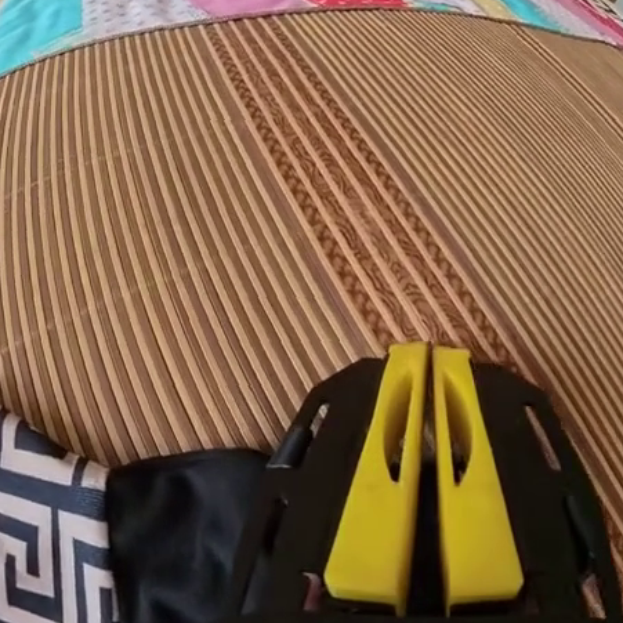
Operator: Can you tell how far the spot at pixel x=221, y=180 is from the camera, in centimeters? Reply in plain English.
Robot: The distance between the lens and the spot at pixel x=221, y=180 is 17.9 centimeters.
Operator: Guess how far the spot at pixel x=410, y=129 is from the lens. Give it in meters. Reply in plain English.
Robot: Along the camera's viewing axis, the spot at pixel x=410, y=129 is 0.211 meters out.
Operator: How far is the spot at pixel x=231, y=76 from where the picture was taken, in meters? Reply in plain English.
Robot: The depth of the spot at pixel x=231, y=76 is 0.224 meters.
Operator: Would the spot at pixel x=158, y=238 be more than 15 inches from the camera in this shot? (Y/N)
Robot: N
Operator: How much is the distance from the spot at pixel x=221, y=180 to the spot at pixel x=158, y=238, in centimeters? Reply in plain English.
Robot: Measured point to point, the spot at pixel x=221, y=180 and the spot at pixel x=158, y=238 are 4.0 centimeters apart.
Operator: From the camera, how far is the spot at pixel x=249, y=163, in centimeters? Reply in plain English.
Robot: Relative to the camera, the spot at pixel x=249, y=163 sits at a depth of 18.6 centimeters.
